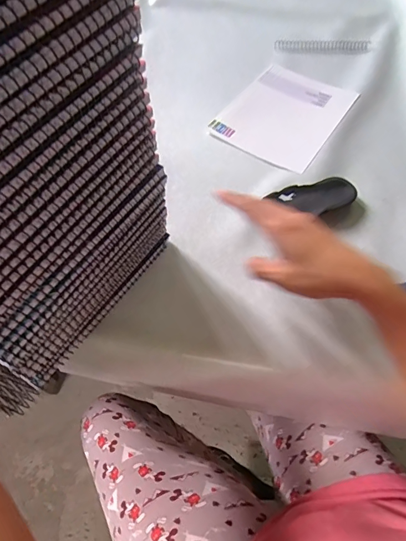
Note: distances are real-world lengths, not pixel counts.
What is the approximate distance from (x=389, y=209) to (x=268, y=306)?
209 mm

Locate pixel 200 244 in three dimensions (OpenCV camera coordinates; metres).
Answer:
(-0.003, -0.029, 0.431)

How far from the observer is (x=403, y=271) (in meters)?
0.420

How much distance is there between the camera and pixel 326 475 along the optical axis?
457mm

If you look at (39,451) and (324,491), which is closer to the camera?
(324,491)

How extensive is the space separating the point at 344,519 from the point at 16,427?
3.029 ft

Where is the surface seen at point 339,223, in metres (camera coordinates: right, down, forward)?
(0.158, -0.054, 0.450)

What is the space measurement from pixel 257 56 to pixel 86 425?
2.027 feet

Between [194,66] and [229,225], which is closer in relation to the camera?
[229,225]

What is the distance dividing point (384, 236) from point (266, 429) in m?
0.308

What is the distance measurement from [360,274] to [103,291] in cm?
21.6

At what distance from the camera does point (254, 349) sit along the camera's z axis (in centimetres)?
37.0

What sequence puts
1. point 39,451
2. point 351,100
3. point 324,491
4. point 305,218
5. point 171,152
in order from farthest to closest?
1. point 39,451
2. point 351,100
3. point 171,152
4. point 324,491
5. point 305,218

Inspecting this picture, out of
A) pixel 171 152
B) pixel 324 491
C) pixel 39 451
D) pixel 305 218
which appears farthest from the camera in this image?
pixel 39 451

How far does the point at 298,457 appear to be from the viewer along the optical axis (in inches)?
19.25

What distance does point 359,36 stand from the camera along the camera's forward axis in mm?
650

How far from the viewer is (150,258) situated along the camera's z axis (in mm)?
415

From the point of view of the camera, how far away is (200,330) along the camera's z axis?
378mm

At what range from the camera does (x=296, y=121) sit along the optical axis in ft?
1.747

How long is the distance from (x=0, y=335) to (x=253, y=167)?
35.7 cm

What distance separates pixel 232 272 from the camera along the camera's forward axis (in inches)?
16.24

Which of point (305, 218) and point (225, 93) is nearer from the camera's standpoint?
point (305, 218)

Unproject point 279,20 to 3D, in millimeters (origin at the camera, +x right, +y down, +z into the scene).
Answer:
(137, -448, 694)
